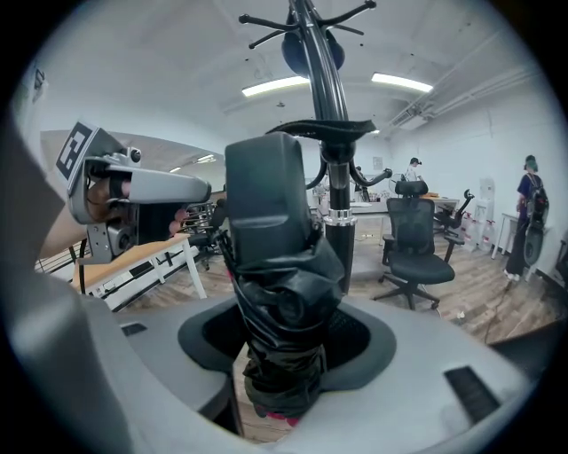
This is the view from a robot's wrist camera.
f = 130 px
Operator: Is it the coat rack at pixel column 337, row 191 or the spot at column 219, row 277 that's farther from the camera? Write "can't see it" for anything that's not in the picture.
Robot: the spot at column 219, row 277
Operator: how about the spot at column 399, row 247, is it farther than 200cm from the camera
(yes/no)
Robot: no
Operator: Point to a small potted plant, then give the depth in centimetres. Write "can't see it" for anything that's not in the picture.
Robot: can't see it
Operator: farther from camera: the spot at column 193, row 192 or the spot at column 360, row 244?
Robot: the spot at column 360, row 244
